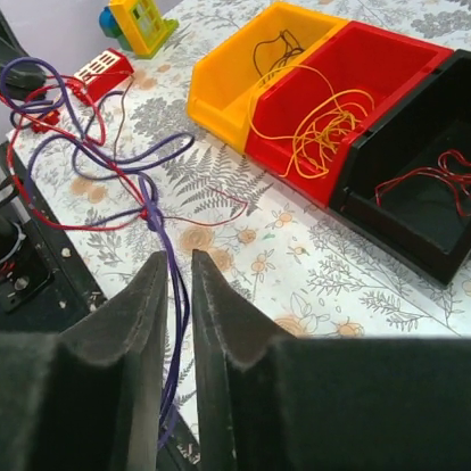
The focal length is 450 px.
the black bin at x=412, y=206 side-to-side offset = right 21.0 centimetres
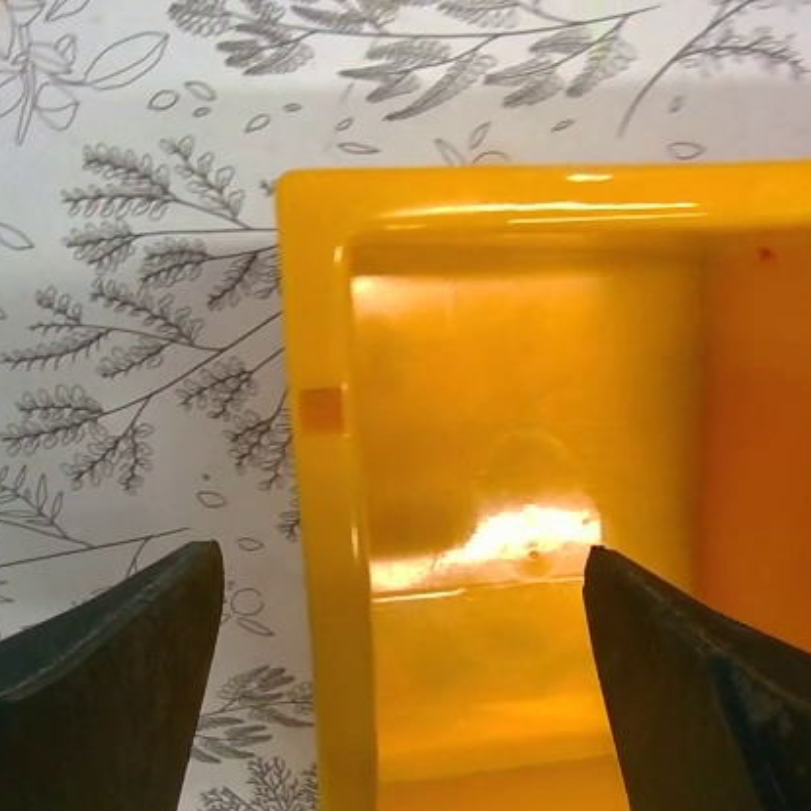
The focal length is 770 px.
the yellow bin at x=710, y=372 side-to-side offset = right 8.0 centimetres
